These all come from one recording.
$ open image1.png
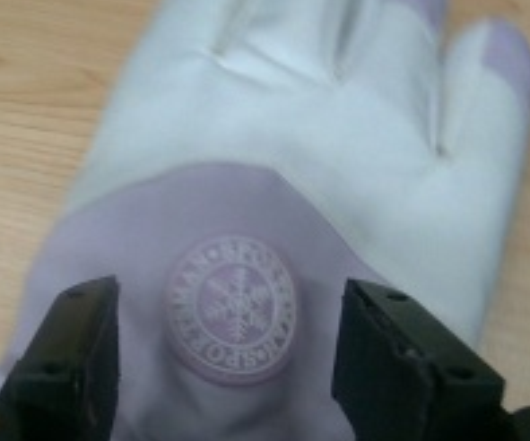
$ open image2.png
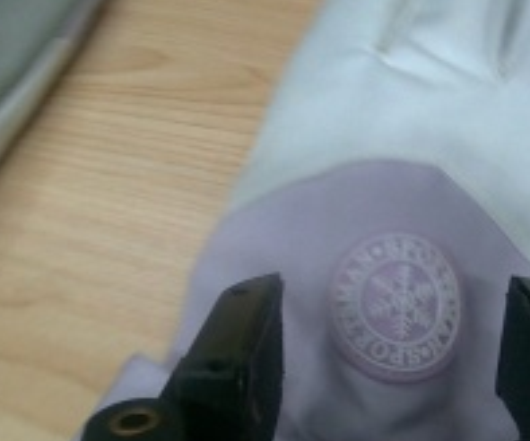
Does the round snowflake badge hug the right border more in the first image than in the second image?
No.
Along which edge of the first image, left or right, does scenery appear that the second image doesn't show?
Right.
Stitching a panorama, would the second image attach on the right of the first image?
No.
